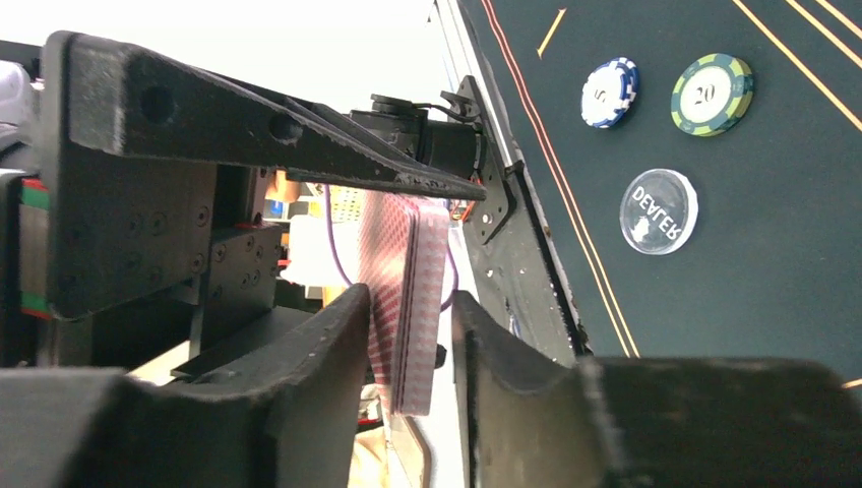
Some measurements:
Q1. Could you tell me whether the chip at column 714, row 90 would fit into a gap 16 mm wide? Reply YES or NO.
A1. NO

